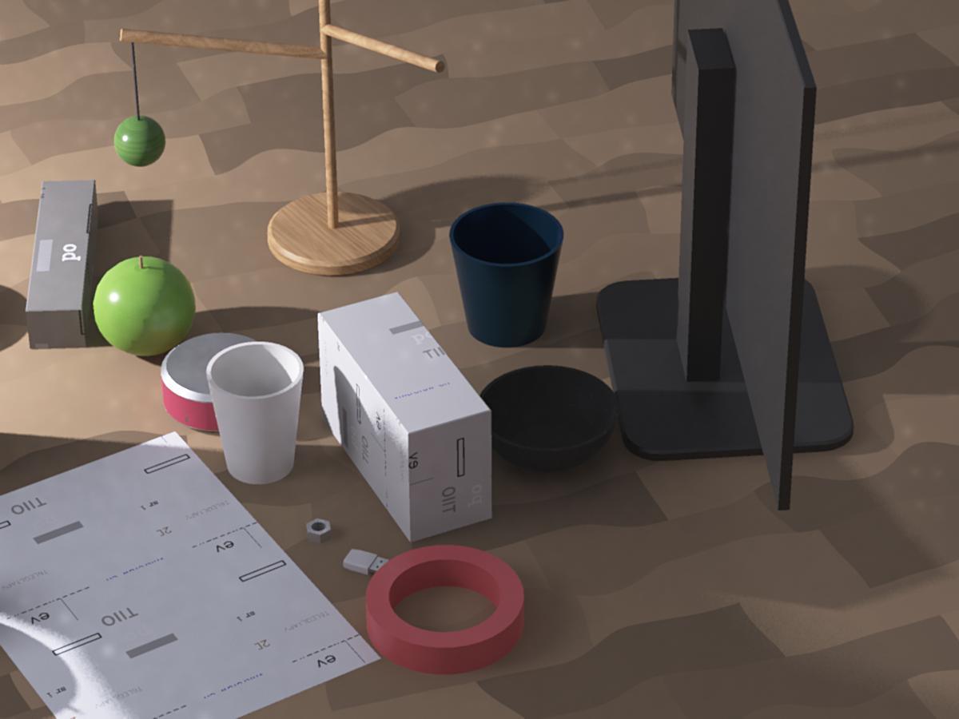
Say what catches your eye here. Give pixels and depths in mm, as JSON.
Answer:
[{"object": "monitor", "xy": [733, 260], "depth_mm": 2310}]

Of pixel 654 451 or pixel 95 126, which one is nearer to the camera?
pixel 654 451

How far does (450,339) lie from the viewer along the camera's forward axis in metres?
2.46

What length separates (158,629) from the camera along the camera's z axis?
2.19 metres

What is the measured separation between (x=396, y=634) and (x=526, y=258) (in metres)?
0.43

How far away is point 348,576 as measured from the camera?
2238mm

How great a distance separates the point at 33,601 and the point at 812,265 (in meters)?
0.70

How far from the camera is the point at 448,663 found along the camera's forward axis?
2.15 metres

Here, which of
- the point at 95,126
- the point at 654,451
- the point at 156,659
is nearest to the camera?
the point at 156,659

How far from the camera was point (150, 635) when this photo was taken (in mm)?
2189

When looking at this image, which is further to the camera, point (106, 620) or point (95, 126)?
point (95, 126)

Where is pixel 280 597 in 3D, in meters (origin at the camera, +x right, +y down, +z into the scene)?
(-0.137, 0.163, 2.221)

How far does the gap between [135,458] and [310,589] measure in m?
0.20

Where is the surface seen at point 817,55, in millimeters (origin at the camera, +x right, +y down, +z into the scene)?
(293, -264, 2800)

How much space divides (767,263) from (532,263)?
28.9cm

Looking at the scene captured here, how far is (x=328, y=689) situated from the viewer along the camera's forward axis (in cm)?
214.5

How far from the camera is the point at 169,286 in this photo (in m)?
2.41

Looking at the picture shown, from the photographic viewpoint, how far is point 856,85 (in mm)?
2760
